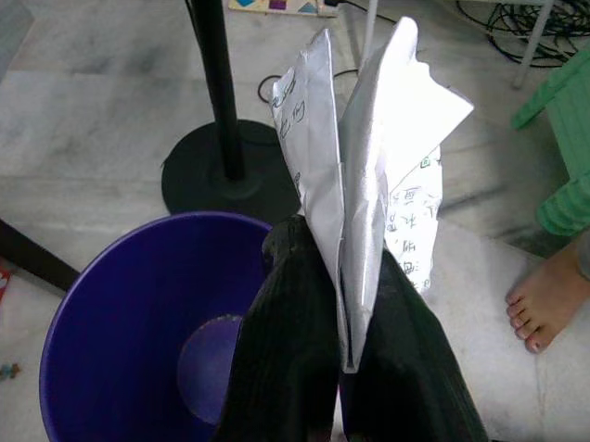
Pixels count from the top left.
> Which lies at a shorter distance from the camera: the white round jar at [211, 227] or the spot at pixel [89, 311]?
white round jar not visible
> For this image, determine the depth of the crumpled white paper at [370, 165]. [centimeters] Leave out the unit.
6.4
